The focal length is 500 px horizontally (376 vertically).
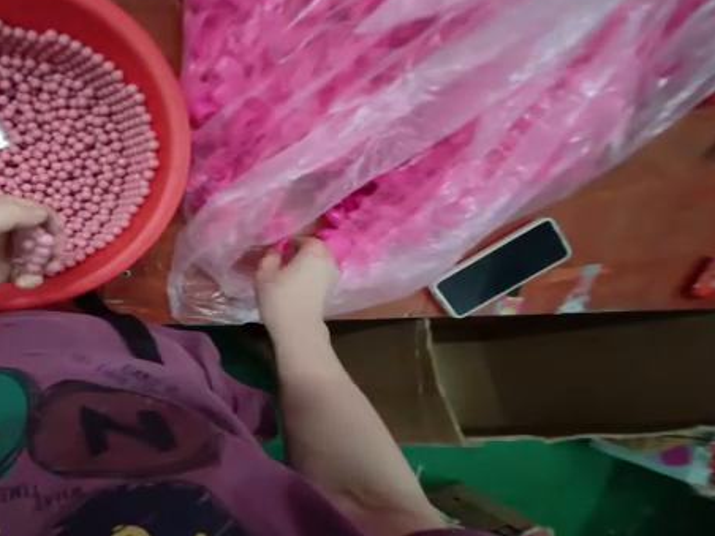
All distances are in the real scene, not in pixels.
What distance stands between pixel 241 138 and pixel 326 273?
0.176 meters

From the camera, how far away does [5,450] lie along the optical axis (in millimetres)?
151

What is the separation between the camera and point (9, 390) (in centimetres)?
17.7

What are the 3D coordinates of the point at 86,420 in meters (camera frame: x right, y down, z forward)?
(-0.116, 0.095, 0.208)

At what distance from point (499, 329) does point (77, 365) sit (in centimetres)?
108.5

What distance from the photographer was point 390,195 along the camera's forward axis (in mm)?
585

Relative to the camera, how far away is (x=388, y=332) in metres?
0.793

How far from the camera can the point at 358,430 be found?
1.293 ft

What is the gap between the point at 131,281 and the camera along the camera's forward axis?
0.522 m

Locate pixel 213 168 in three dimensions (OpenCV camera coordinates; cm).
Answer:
(-12.6, -12.7, 49.6)

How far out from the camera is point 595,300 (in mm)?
915

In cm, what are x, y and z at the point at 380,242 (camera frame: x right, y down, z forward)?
(1.9, -3.4, 62.4)

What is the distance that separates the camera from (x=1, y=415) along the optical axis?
0.527 feet

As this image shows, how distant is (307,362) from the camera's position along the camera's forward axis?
1.442 feet
